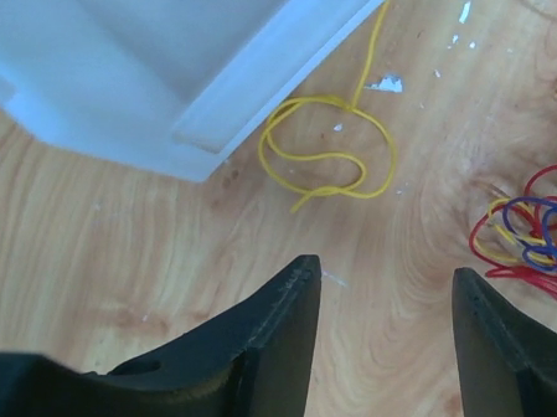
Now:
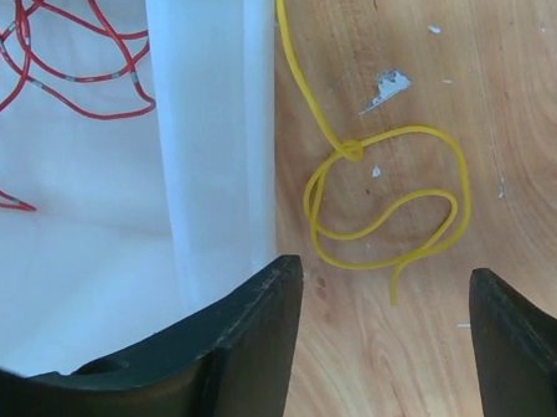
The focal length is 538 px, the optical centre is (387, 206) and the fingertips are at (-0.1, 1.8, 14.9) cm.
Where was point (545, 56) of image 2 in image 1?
[479, 131]
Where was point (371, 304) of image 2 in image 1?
[257, 213]
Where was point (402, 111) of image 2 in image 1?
[383, 103]
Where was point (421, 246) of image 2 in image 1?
[325, 188]
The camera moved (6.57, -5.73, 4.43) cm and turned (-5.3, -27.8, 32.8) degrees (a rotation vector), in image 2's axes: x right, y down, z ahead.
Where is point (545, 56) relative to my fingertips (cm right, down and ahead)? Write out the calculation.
In image 1: (479, 131)
Lens distortion: small
Without the rotation = (479, 131) rotated by (5.3, 27.8, -32.8) degrees = (695, -72)
Parallax in x = 695 - 545 = 150 px
Pixels from centre = 695 - 387 = 308 px
Depth = (focal length * move right - pixels from centre * move ahead) / parallax = (538 * 6.57 - 308 * 4.43) / 150 = (3534.66 - 1364.44) / 150 = 2170.22 / 150 = 14.5 cm
Right of the camera = (x - centre x) * depth / focal length = (545 - 387) * 14.5 / 538 = 4.3 cm
Down from the camera = (y - centre y) * depth / focal length = (56 - 206) * 14.5 / 538 = -4.0 cm
Offset = (right, down, depth) - fingertips = (4.3, -4.0, 14.5) - (-0.1, 1.8, 14.9) = (4.4, -5.8, -0.4) cm
Between the fingers? no
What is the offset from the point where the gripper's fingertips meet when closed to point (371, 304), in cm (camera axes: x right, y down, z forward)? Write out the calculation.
In image 1: (257, 213)
Lens distortion: small
Without the rotation = (257, 213) rotated by (5.3, 27.8, -32.8) degrees = (520, 160)
Parallax in x = 520 - 371 = 149 px
Pixels from centre = 520 - 387 = 133 px
Depth = (focal length * move right - pixels from centre * move ahead) / parallax = (538 * 6.57 - 133 * 4.43) / 149 = (3534.66 - 589.19) / 149 = 2945.47 / 149 = 19.8 cm
Right of the camera = (x - centre x) * depth / focal length = (371 - 387) * 19.8 / 538 = -0.6 cm
Down from the camera = (y - centre y) * depth / focal length = (304 - 206) * 19.8 / 538 = 3.6 cm
Offset = (right, down, depth) - fingertips = (-0.6, 3.6, 19.8) - (-0.1, 1.8, 14.9) = (-0.5, 1.8, 4.9) cm
Between the fingers? no
